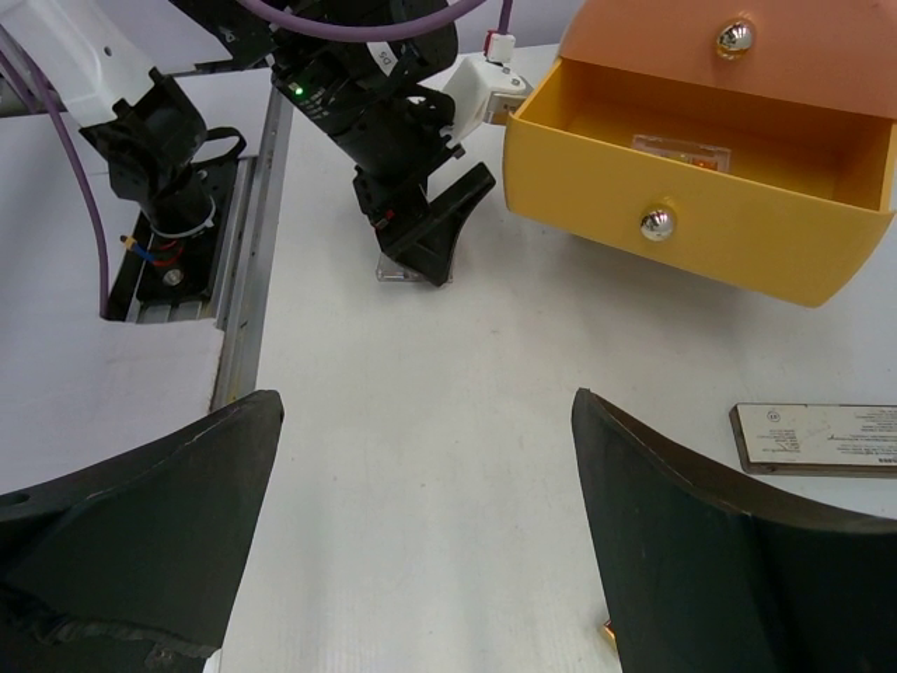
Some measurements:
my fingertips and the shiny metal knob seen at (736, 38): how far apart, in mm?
311 mm
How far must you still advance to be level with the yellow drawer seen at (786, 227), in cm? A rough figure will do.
17 cm
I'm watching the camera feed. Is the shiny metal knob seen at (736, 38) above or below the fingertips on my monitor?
above
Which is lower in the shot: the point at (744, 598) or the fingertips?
the point at (744, 598)
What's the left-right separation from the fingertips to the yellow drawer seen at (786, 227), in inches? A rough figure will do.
right: 8 in
